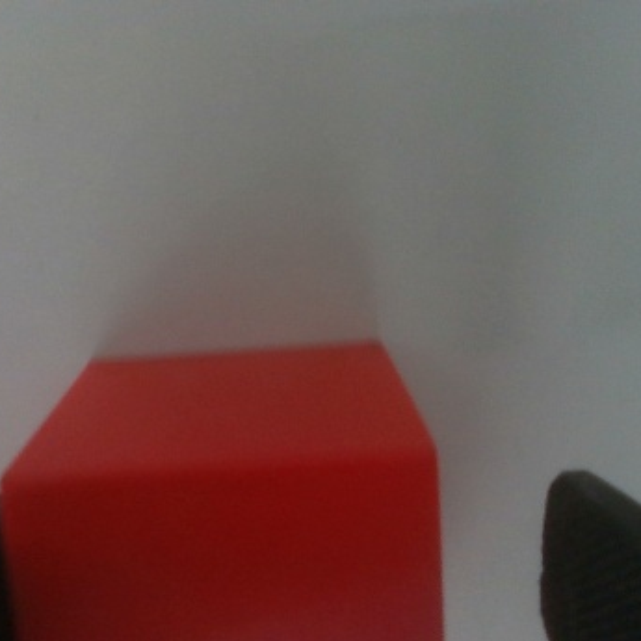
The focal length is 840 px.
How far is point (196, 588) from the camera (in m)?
0.102
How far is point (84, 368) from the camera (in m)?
0.150
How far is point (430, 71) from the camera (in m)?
0.143
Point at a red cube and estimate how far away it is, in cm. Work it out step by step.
Position in the image: (223, 502)
Opposite edges: (0, 517), (437, 505)
Apparent size = sqrt((437 - 0)^2 + (517 - 505)^2) = 437 px
Physical size ≈ 5.3 cm
Distance = focal length * physical size / apparent size = 840 * 5.3 / 437 = 10.2 cm
